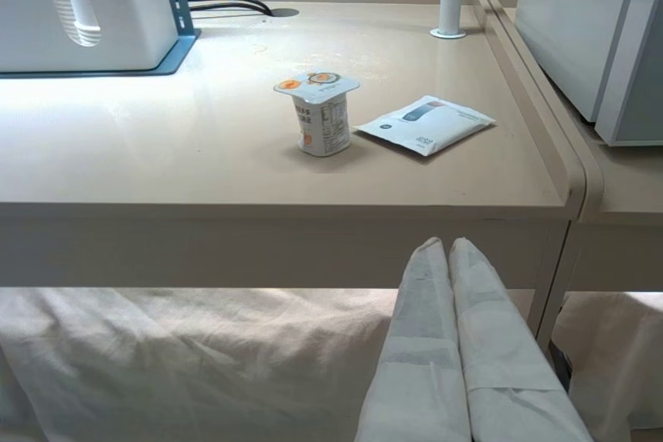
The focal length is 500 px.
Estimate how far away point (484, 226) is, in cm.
44.1
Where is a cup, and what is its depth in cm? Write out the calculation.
Pixel: (318, 112)
Edge pixels: (310, 73), (344, 148)
Apparent span = sqrt((344 - 310)^2 + (148 - 73)^2) = 82 px
True span ≈ 7.5 cm
Distance = focal length * true span / apparent span = 500 * 7.5 / 82 = 45.7 cm
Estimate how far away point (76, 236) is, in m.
0.440
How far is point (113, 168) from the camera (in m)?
0.460
